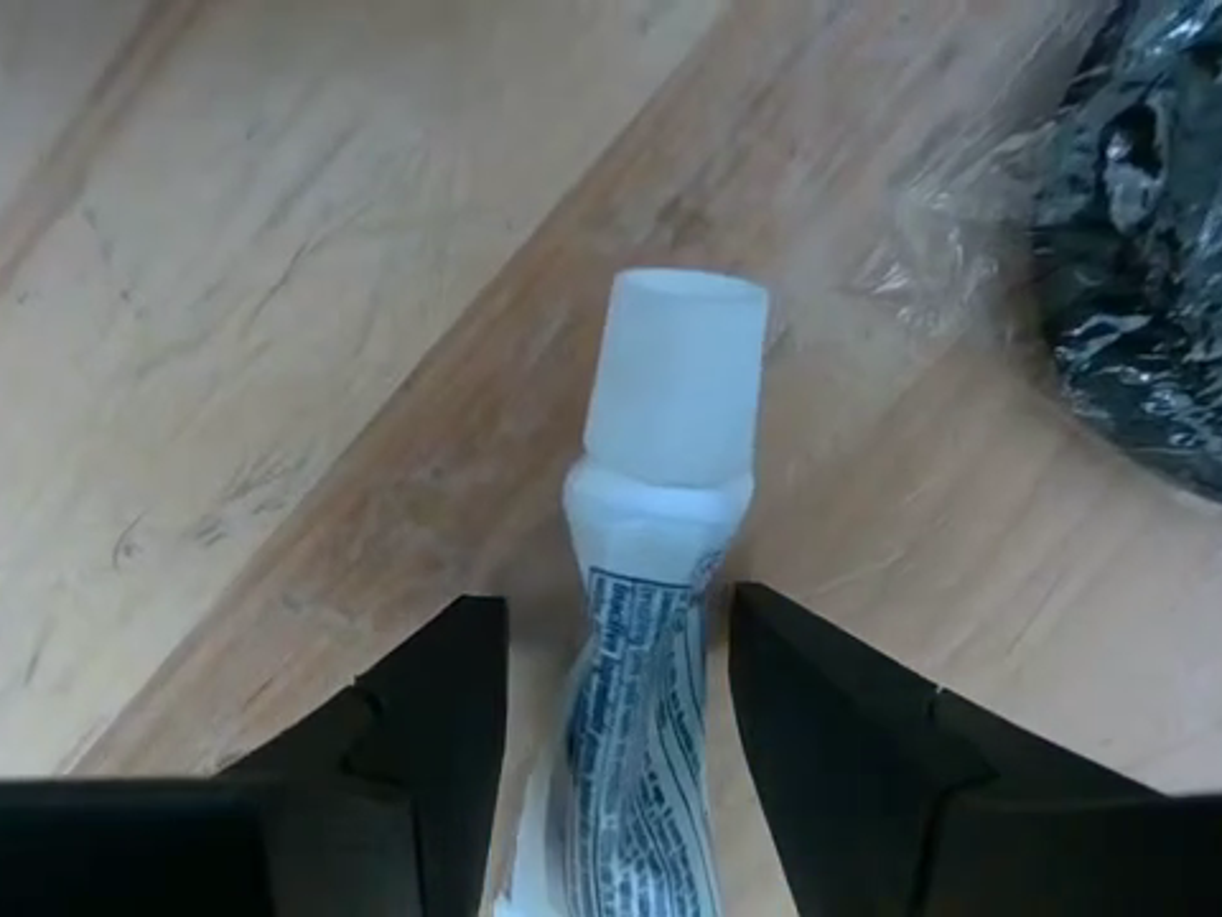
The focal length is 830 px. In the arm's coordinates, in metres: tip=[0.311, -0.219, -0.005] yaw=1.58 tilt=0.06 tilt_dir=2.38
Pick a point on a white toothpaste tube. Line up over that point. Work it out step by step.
White toothpaste tube: at (614, 844)
Where the gripper would land: (615, 610)
Gap right in the picture ≈ -0.003 m
Gap up in the picture ≈ -0.019 m
Picture right, in the arm's axes = (cos(yaw), sin(yaw)) = (cos(1.58), sin(1.58)) = (-0.009, 1.000)
Picture up, in the arm's axes = (-sin(yaw), cos(yaw)) = (-1.000, -0.009)
Move = gap right × picture right + gap up × picture up = -0.003 × (-0.009, 1.000) + (-0.019) × (-1.000, -0.009) = (0.019, -0.003) m
New position = tip + move = (0.311, -0.219) + (0.019, -0.003) = (0.330, -0.222) m
Length of the move = √(0.019² + (-0.003)²) = 0.019 m
Lined up before the move (within 0.02 m)? 0.019 < 0.02, so yes
